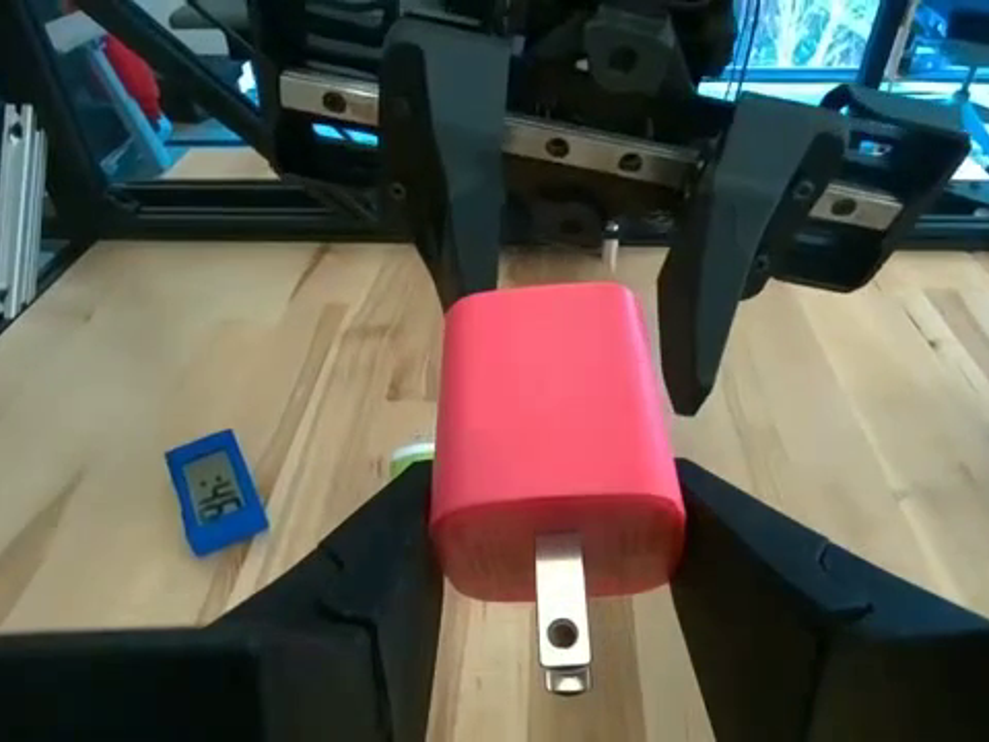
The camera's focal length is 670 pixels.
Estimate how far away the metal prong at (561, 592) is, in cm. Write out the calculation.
Actual size ≈ 1.8 cm
Edges: (559, 534), (566, 693)
Size in pixels = √((566 - 559)² + (693 - 534)²) = 159 px
Distance = focal length × actual size / size in pixels = 670 × 1.8 / 159 = 7.6 cm
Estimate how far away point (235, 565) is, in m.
0.301
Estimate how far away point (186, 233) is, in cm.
52.5
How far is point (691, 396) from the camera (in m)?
0.131
